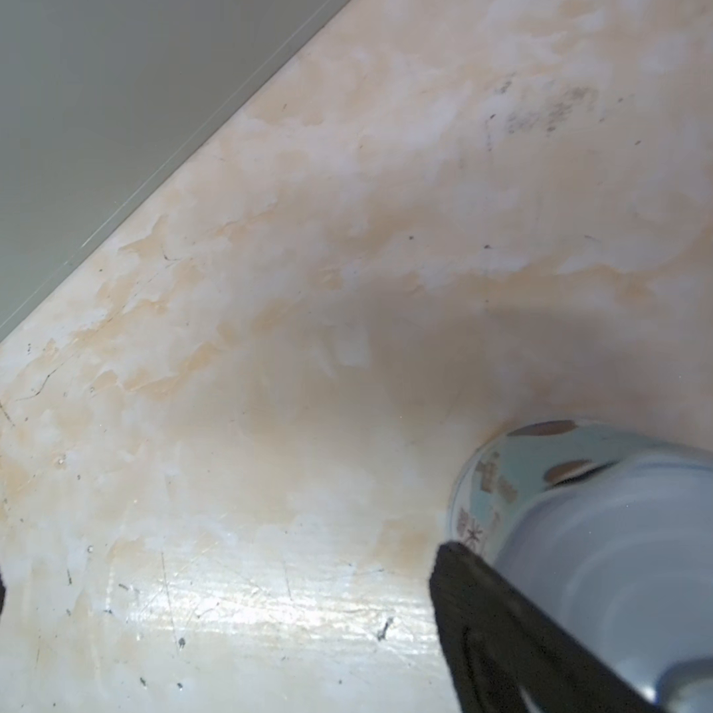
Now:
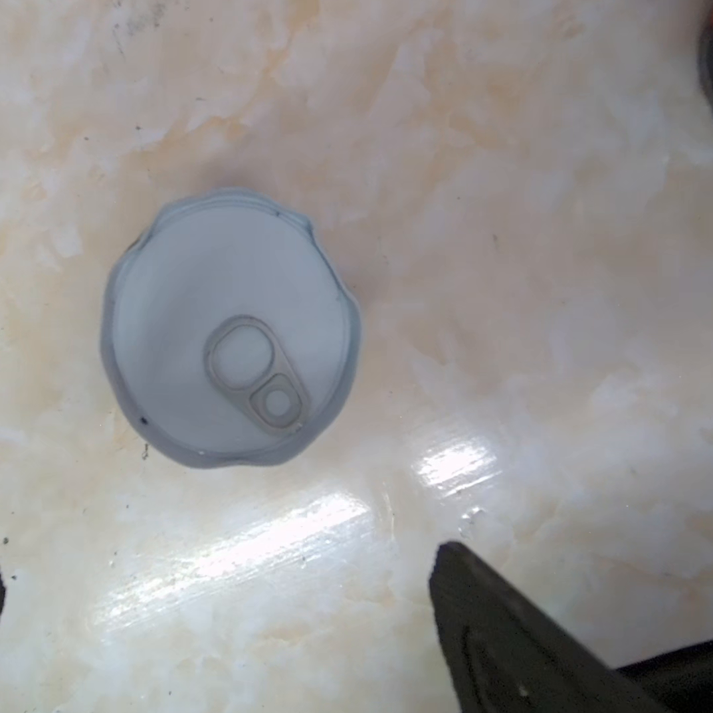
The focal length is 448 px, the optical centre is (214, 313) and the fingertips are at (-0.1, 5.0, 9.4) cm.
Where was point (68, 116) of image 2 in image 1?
[395, 205]
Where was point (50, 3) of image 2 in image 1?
[408, 68]
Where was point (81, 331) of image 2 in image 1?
[338, 457]
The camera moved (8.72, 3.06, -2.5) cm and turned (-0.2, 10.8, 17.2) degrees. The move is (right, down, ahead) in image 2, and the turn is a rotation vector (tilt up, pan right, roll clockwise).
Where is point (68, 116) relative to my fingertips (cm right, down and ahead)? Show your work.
Same point in image 1: (395, 205)
Lens distortion: small
Without the rotation = (395, 205) rotated by (0.2, -10.8, -17.2) degrees = (267, 174)
Shift in x = 267 - 68 = 199 px
Pixels from centre = 267 - 214 = 53 px
Depth = (focal length · move right - pixels from centre · move ahead) / shift = (448 · 8.72 - 53 · (-2.5)) / 199 = (3906.56 - (-132.5)) / 199 = 4039.06 / 199 = 20.3 cm
Right of the camera ≈ -6.6 cm
Down from the camera ≈ -8.4 cm
Offset = (right, down, depth) - fingertips = (-6.6, -8.4, 20.3) - (-0.1, 5.0, 9.4) = (-6.5, -13.4, 10.9) cm
Would closing now pinch that exact spot? no
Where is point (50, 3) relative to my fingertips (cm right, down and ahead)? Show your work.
Same point in image 1: (408, 68)
Lens distortion: small
Without the rotation = (408, 68) rotated by (0.2, -10.8, -17.2) degrees = (240, 45)
Shift in x = 240 - 50 = 190 px
Pixels from centre = 240 - 214 = 26 px
Depth = (focal length · move right - pixels from centre · move ahead) / shift = (448 · 8.72 - 26 · (-2.5)) / 190 = (3906.56 - (-65)) / 190 = 3971.56 / 190 = 20.9 cm
Right of the camera ≈ -7.7 cm
Down from the camera ≈ -13.6 cm
Offset = (right, down, depth) - fingertips = (-7.7, -13.6, 20.9) - (-0.1, 5.0, 9.4) = (-7.6, -18.6, 11.5) cm
Would closing now pinch that exact spot? no
